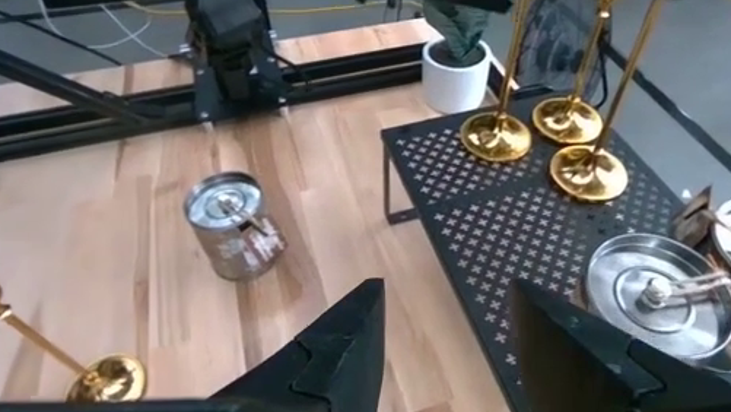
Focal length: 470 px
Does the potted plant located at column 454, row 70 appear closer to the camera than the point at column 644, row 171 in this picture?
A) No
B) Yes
A) No
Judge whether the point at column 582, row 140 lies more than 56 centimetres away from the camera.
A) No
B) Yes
A) No
